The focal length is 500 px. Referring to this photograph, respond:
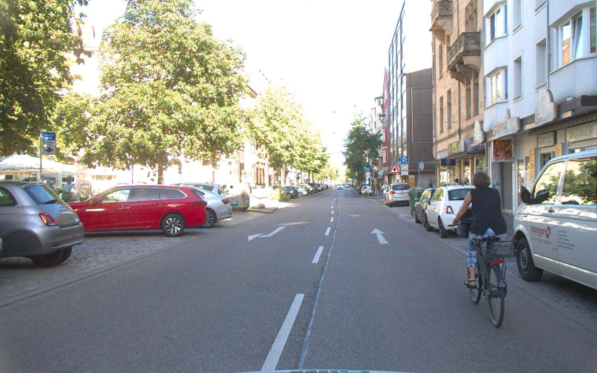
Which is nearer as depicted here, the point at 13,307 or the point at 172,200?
the point at 13,307

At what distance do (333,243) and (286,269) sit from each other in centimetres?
449

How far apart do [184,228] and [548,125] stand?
13.2m

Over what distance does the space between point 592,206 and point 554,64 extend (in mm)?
13042

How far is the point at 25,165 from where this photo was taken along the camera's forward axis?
26072mm

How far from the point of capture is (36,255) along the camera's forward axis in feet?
28.5

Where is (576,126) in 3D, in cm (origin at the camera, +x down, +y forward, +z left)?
(-171, 1597, -871)

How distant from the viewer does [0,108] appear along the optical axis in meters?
10.6

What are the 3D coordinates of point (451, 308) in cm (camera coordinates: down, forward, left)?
(151, 636, -188)

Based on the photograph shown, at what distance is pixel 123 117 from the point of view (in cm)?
2251

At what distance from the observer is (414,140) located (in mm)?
60325

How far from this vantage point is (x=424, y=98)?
60.2 metres

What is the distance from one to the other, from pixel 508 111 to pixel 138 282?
18.9 meters

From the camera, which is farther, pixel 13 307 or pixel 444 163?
pixel 444 163

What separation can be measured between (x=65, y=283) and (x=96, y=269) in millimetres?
1283

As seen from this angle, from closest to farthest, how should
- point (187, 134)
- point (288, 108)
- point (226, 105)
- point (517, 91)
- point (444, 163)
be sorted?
point (517, 91) < point (187, 134) < point (226, 105) < point (444, 163) < point (288, 108)

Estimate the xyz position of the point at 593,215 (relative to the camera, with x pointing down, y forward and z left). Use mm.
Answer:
(365, 6062, -3499)

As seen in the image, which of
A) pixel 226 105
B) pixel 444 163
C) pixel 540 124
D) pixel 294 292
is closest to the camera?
pixel 294 292

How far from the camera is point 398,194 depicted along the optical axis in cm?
3505

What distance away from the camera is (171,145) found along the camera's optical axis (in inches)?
908

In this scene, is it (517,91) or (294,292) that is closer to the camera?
(294,292)

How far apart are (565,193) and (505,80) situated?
677 inches

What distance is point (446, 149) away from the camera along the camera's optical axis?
36637 mm
